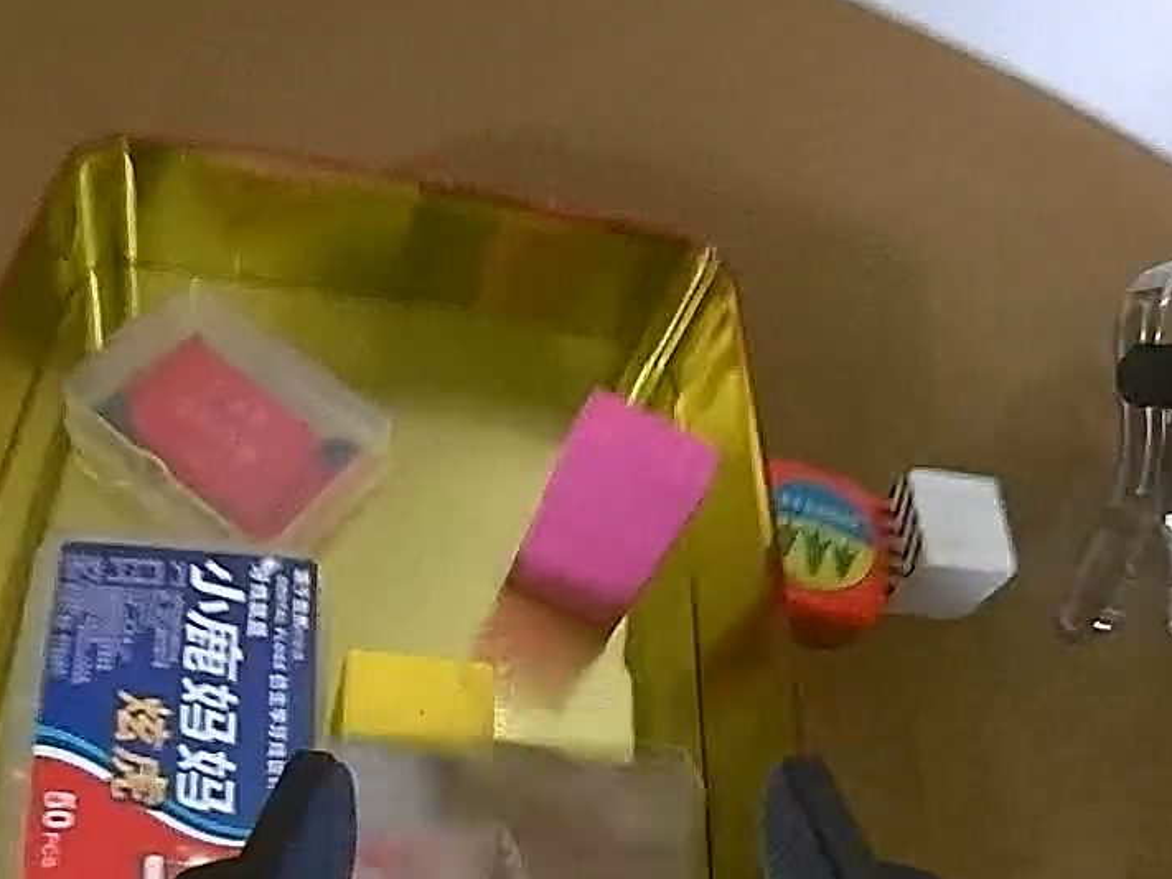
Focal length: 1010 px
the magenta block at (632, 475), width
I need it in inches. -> 1.2 in or so.
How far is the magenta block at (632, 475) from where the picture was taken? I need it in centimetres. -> Approximately 20.9 cm.
